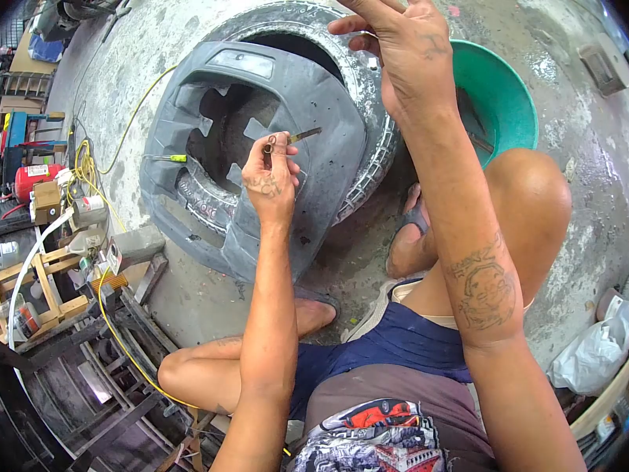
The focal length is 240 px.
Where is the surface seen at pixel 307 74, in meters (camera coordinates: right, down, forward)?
(-0.010, -0.265, 0.331)

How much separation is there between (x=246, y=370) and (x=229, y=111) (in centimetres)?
70.2

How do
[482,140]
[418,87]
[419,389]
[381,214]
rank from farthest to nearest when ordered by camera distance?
[381,214], [482,140], [419,389], [418,87]

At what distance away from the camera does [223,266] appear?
471 mm

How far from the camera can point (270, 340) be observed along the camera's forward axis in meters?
0.306

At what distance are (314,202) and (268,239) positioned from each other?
4.96 inches

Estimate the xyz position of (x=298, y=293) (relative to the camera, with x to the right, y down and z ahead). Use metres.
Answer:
(-0.046, 0.171, 0.698)

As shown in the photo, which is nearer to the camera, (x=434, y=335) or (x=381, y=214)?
(x=434, y=335)

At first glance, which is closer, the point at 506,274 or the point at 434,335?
the point at 506,274

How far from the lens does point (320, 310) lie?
646mm

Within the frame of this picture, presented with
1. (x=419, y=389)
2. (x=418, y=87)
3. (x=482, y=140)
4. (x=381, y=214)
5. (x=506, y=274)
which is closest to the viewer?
(x=418, y=87)

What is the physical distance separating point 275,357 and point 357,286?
426 mm

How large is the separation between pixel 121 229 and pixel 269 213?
3.787ft

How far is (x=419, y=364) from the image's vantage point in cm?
30.8

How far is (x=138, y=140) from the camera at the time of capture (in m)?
0.824

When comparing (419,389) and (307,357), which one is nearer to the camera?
(419,389)

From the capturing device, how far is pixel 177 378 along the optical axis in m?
0.366

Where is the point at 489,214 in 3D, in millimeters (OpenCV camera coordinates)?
(137, -16, 152)

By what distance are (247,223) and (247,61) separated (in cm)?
31.3

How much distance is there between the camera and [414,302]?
1.150 ft

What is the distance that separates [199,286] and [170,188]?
482 mm

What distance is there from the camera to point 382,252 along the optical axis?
2.121 ft

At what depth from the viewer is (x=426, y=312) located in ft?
1.040
